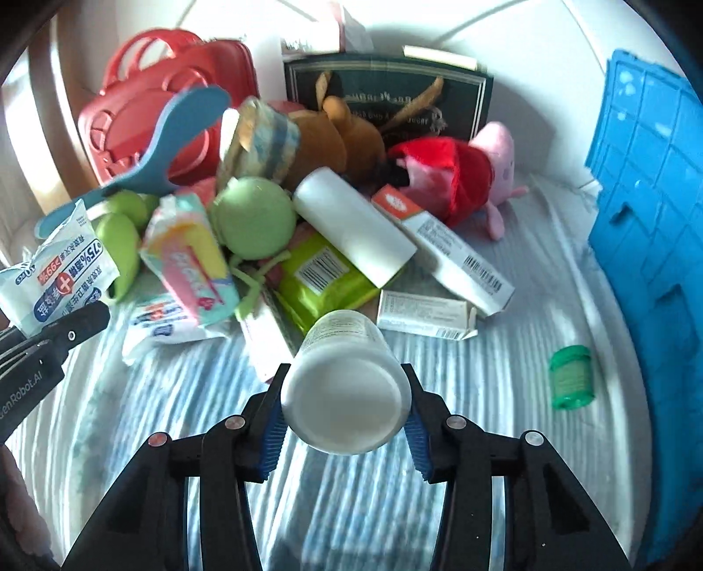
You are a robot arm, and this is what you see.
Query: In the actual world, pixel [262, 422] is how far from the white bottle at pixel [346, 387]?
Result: A string stretched from pixel [262, 422] to the white bottle at pixel [346, 387] would measure 1.2 in.
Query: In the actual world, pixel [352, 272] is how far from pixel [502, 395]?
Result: A string stretched from pixel [352, 272] to pixel [502, 395] would measure 6.1 in.
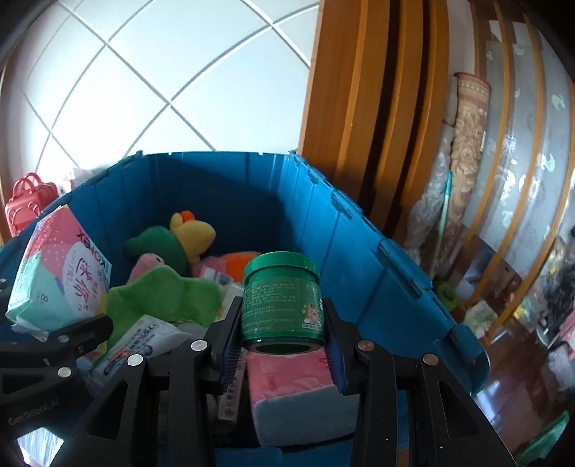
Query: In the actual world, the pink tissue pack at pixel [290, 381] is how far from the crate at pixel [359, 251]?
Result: A string stretched from the pink tissue pack at pixel [290, 381] to the crate at pixel [359, 251] would measure 5.2 in.
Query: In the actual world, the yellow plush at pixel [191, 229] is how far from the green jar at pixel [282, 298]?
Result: A string stretched from the yellow plush at pixel [191, 229] to the green jar at pixel [282, 298] would measure 15.6 in.
